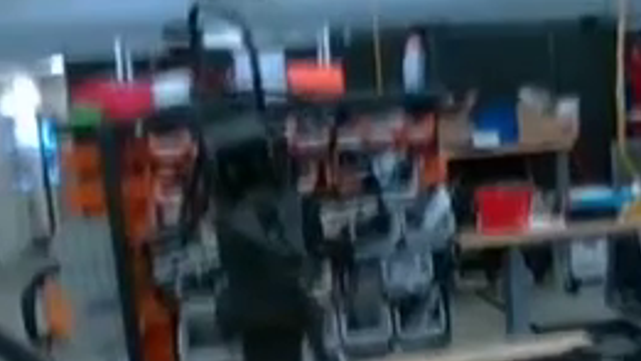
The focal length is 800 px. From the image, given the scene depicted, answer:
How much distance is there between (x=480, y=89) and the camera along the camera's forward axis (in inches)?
158.92

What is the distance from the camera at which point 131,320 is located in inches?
99.22

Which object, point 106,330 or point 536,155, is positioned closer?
point 106,330

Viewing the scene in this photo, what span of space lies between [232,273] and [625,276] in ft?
9.089

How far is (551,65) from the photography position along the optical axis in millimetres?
4082

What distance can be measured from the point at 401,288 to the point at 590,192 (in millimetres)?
762

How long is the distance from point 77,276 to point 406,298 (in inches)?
45.13

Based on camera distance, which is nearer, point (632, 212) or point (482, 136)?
point (632, 212)

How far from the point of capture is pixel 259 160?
59.7 centimetres

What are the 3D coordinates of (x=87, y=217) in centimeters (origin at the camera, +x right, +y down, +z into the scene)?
(-76.2, 12.7, 270.7)

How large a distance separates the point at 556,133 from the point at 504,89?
0.361 metres

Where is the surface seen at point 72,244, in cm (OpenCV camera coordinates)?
(-82.9, 22.1, 276.1)

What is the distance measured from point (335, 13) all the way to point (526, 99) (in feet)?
4.319

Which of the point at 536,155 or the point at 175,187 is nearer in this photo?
the point at 175,187

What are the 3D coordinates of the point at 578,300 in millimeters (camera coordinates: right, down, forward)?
(1198, 555, 3582)

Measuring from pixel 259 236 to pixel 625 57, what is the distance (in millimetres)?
3861

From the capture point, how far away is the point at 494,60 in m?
4.067

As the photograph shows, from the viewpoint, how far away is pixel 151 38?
4794 mm

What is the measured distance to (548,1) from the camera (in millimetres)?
4730

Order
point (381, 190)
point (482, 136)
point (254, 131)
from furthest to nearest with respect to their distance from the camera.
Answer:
point (482, 136)
point (381, 190)
point (254, 131)

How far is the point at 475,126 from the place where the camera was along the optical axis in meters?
3.890

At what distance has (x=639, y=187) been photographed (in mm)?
2622

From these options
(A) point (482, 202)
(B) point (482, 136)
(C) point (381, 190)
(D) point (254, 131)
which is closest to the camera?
(D) point (254, 131)
